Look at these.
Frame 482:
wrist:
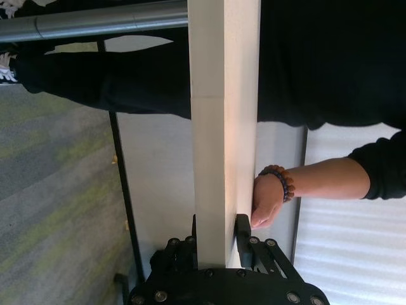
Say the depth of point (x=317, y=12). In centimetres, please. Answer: 39.6
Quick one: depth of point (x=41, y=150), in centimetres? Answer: 93.1
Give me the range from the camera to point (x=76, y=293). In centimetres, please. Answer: 114.0
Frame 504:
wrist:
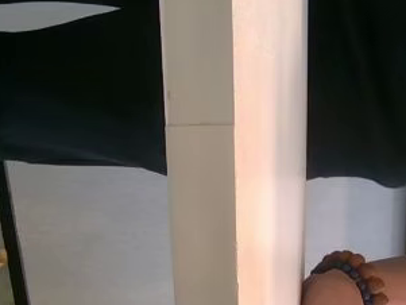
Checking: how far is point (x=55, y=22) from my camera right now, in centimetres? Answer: 118.1
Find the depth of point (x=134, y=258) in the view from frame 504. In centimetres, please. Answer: 129.0
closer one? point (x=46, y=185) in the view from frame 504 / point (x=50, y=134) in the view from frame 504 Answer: point (x=50, y=134) in the view from frame 504
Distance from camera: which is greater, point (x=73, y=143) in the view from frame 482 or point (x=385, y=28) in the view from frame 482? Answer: point (x=73, y=143) in the view from frame 482
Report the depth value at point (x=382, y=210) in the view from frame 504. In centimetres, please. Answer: 115.6
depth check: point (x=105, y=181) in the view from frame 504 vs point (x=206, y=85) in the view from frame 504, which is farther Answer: point (x=105, y=181) in the view from frame 504
